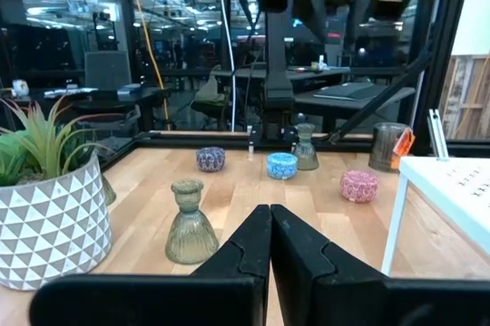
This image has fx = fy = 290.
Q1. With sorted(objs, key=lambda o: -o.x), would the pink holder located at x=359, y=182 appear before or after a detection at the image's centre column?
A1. Before.

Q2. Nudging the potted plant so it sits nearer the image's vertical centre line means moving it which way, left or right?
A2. Right.

